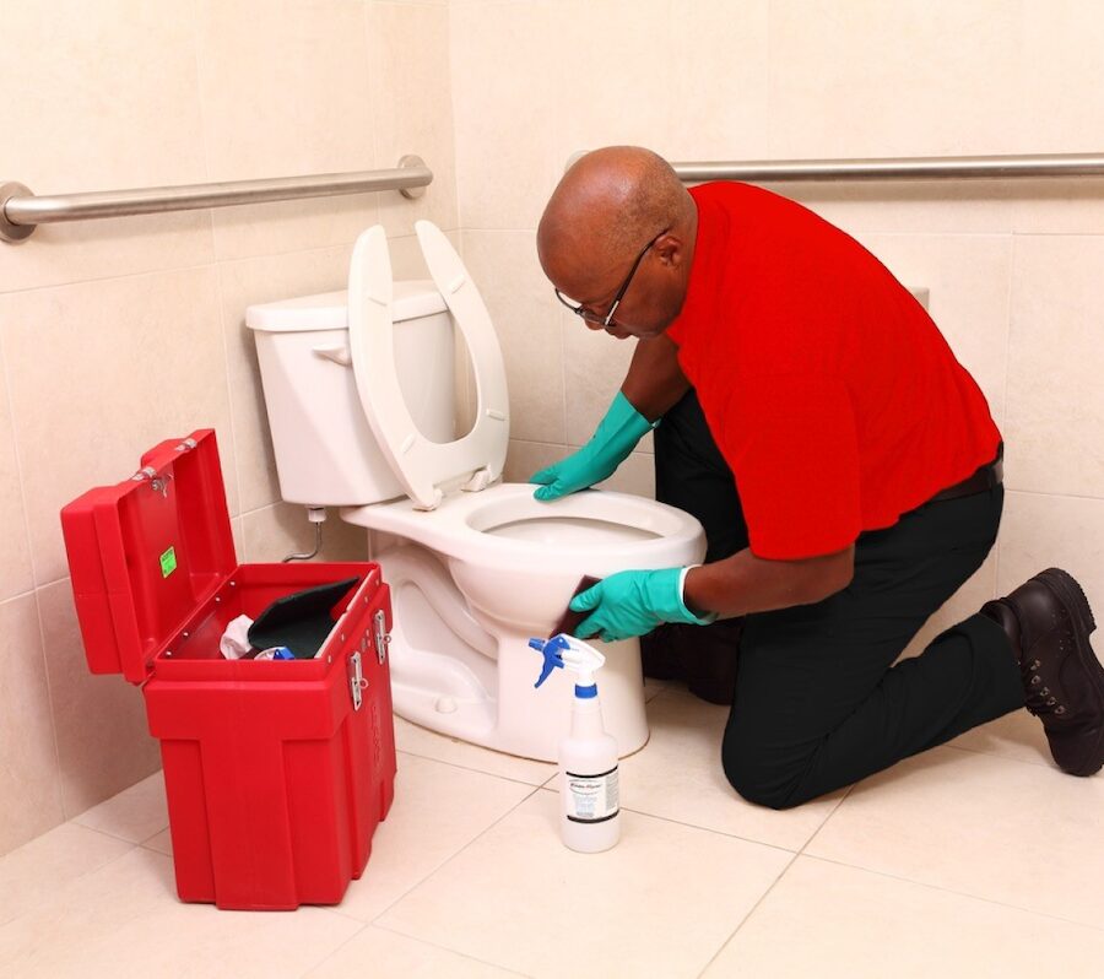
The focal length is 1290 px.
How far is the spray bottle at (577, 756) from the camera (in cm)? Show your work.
Edge pixels: (563, 634), (599, 853)
Actual size ≈ 27.5 cm
Apparent size = sqrt((599 - 563)^2 + (853 - 634)^2) = 222 px
Depth = focal length * actual size / apparent size = 1290 * 27.5 / 222 = 159.8 cm
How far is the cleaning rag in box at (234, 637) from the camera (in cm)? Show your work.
Edge pixels: (239, 615), (239, 659)
Actual size ≈ 5.6 cm
Apparent size = 659 - 615 = 44 px
Depth = focal length * actual size / apparent size = 1290 * 5.6 / 44 = 164.2 cm
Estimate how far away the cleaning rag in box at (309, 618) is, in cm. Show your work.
Edge pixels: (248, 655), (358, 579)
Actual size ≈ 17.0 cm
Apparent size = sqrt((358 - 248)^2 + (655 - 579)^2) = 134 px
Depth = focal length * actual size / apparent size = 1290 * 17.0 / 134 = 163.7 cm
